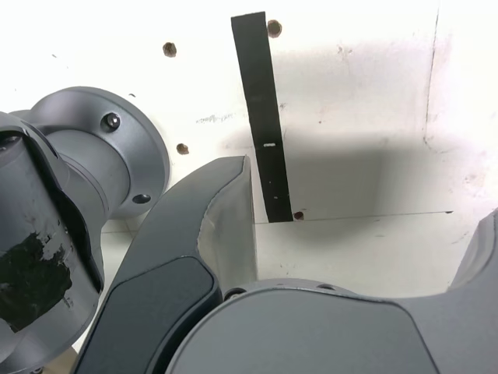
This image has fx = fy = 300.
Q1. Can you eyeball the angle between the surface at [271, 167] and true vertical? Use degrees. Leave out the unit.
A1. 90

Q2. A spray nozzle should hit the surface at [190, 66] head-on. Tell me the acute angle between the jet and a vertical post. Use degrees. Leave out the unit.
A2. 0

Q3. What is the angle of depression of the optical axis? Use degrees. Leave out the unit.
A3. 57

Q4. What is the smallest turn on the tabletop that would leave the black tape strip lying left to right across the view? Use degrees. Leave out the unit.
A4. 80

